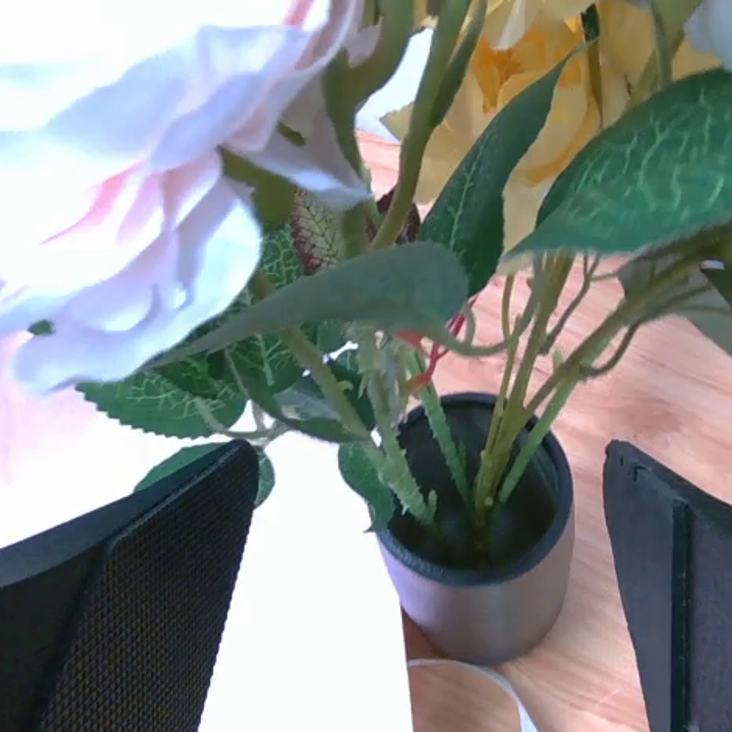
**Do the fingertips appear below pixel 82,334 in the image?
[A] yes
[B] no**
[A]

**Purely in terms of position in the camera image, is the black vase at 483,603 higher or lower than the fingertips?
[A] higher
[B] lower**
[B]

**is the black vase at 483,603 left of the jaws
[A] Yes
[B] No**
[B]

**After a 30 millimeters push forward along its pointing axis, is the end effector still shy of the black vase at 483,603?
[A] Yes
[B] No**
[B]

